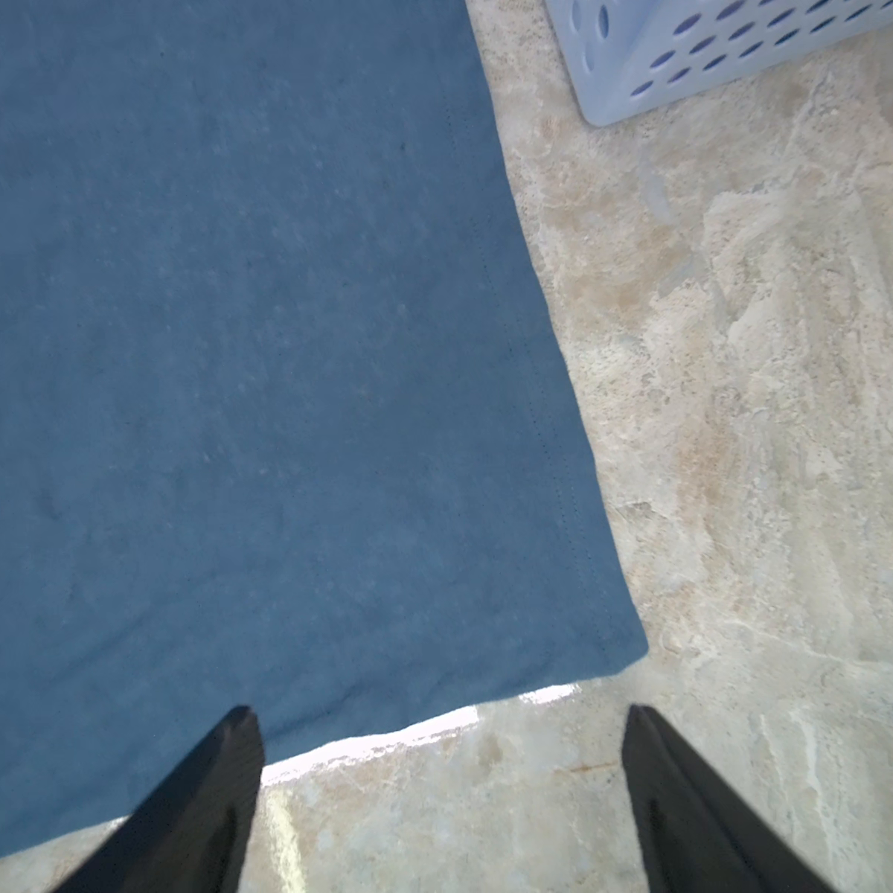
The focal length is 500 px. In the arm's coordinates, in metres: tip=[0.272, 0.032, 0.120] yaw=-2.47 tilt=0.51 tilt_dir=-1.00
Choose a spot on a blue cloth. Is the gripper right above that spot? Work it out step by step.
Blue cloth: pixel (181, 454)
Going straight down, the gripper lands at: (440, 591)
Error right in the image ~ -0.103 m
Error up in the image ~ 0.052 m
Image right, in the arm's axes = (cos(yaw), sin(yaw)) = (cos(-2.47), sin(-2.47)) = (-0.783, -0.622)
Image up, in the arm's axes = (-sin(yaw), cos(yaw)) = (0.622, -0.783)
Move = error right * image right + error up * image up = -0.103 * (-0.783, -0.622) + 0.052 * (0.622, -0.783) = (0.113, 0.023) m
Target = tip + move = (0.272, 0.032) + (0.113, 0.023) = (0.385, 0.055) m
Distance to move = sqrt(0.113**2 + 0.023**2) = 0.115 m
Lined up (within 0.02 m)? 0.115 >= 0.02, so no
